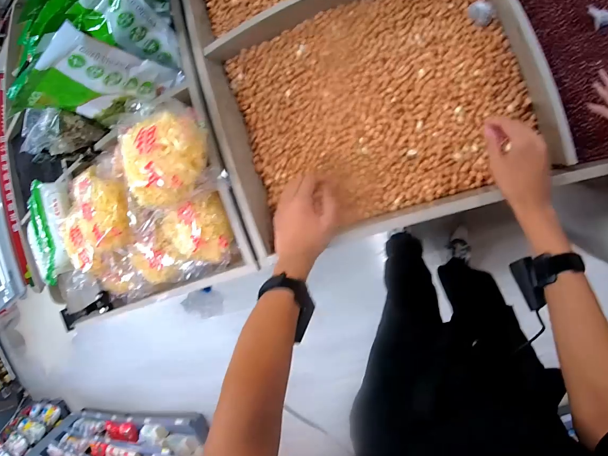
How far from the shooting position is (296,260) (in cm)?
43.7

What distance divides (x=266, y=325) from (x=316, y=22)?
0.48m

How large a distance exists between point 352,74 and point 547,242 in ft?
1.26

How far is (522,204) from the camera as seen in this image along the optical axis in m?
0.32

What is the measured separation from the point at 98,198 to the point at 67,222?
16.9cm

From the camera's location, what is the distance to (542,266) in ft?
0.96

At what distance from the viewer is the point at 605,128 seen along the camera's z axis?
35.7 centimetres

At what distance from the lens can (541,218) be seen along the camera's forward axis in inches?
12.20

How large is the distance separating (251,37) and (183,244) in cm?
38.4

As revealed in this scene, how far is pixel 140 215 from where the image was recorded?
0.52 metres

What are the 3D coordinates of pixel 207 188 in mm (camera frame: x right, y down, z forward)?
(-159, -67, 520)

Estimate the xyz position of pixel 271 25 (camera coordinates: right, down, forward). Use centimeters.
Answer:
(-7.1, -36.3, 50.5)

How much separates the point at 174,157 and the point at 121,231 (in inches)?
7.38

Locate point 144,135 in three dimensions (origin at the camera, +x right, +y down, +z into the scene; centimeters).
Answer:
(-23.2, -13.7, 42.3)

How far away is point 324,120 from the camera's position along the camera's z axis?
20.65 inches

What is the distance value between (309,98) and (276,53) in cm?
10.8

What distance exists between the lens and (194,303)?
38.44 inches

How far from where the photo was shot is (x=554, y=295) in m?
0.27
